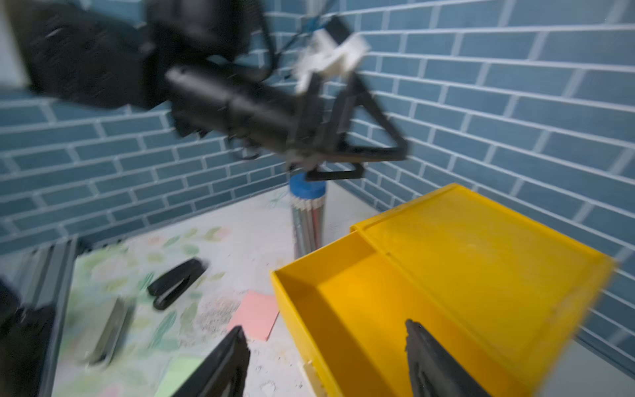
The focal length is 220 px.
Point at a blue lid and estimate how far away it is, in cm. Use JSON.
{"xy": [307, 191], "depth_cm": 37.0}
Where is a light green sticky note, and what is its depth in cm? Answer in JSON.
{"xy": [184, 364], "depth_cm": 34.6}
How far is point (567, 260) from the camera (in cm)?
23.7
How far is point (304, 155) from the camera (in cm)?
18.0
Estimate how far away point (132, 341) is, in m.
0.371
